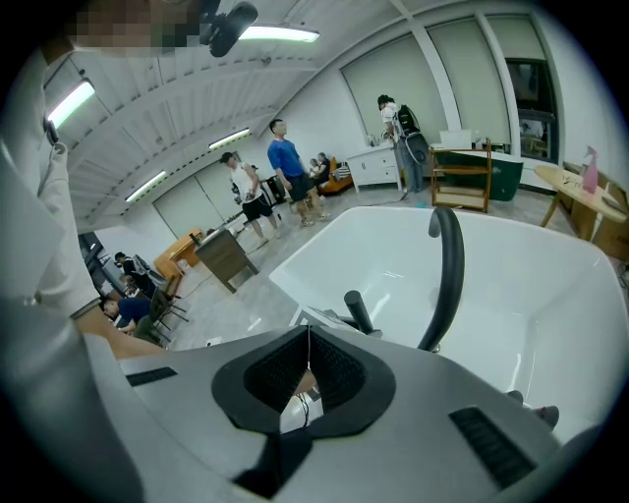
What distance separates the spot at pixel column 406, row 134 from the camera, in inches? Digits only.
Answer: 56.3
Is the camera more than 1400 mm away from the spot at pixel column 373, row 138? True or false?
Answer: True.
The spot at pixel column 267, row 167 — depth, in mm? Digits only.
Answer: 4727
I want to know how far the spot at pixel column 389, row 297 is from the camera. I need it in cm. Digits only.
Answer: 83.5
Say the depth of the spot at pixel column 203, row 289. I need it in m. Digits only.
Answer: 2.292
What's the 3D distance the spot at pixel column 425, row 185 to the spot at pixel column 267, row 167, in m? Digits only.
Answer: 4.799
